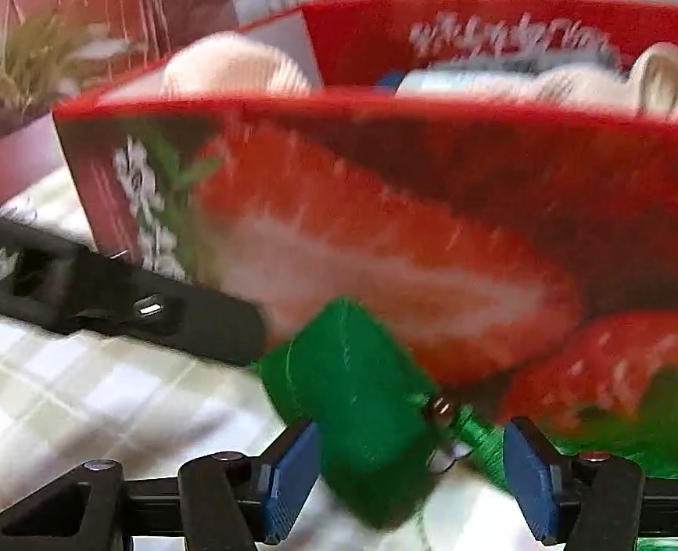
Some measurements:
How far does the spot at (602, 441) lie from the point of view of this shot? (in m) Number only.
0.188
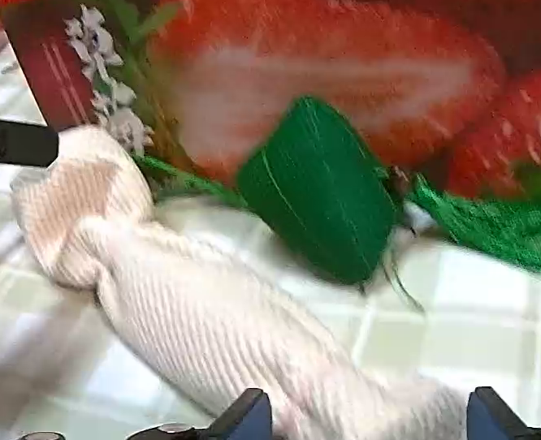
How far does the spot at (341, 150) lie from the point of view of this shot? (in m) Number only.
0.226
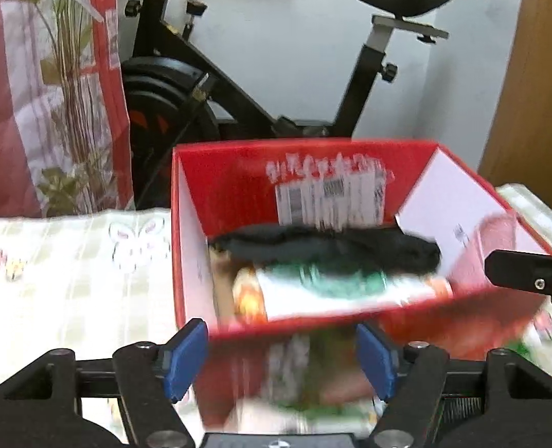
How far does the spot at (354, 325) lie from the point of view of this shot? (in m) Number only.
0.215
